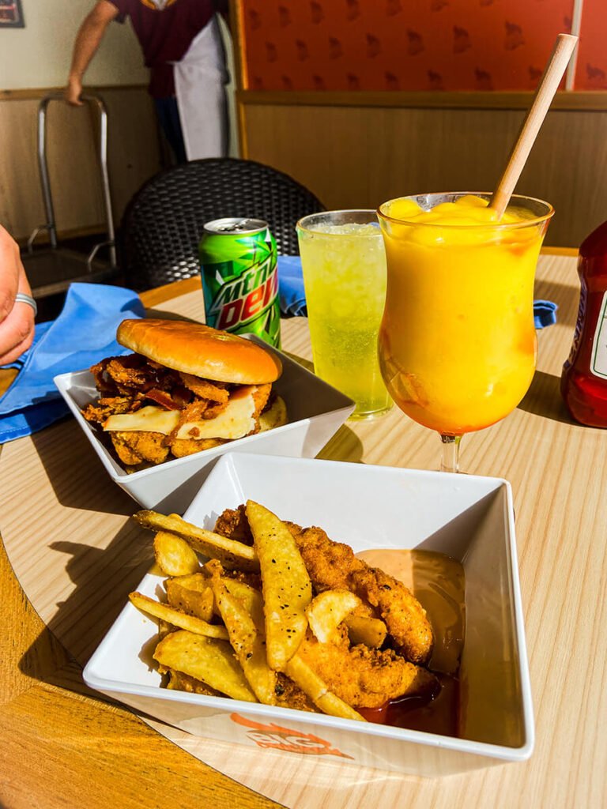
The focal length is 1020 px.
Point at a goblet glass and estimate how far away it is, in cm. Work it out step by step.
Pixel: (458, 309)
Edges: (450, 469), (468, 193)
Size in the image = sqrt((468 - 450)^2 + (469 - 193)^2) = 277 px
Real size: about 14.3 cm
Depth = focal length * real size / size in the image = 1020 * 14.3 / 277 = 52.7 cm
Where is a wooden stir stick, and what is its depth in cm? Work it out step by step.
Pixel: (534, 120)
Edges: (499, 215), (570, 34)
Size in the image = sqrt((570 - 499)^2 + (215 - 34)^2) = 194 px
Real size: about 9.4 cm
Depth = focal length * real size / size in the image = 1020 * 9.4 / 194 = 49.4 cm
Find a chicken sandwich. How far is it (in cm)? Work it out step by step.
Pixel: (182, 391)
Edges: (84, 408), (278, 376)
Size in the image = sqrt((278 - 84)^2 + (408 - 376)^2) = 197 px
Real size: about 11.2 cm
Depth = focal length * real size / size in the image = 1020 * 11.2 / 197 = 58.0 cm
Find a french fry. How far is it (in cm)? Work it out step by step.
Pixel: (280, 584)
Edges: (264, 506), (283, 670)
Size in the image = sqrt((283 - 264)^2 + (670 - 506)^2) = 165 px
Real size: about 7.0 cm
Depth = focal length * real size / size in the image = 1020 * 7.0 / 165 = 43.3 cm
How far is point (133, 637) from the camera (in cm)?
42.8
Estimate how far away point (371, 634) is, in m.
0.43
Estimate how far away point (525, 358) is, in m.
0.54
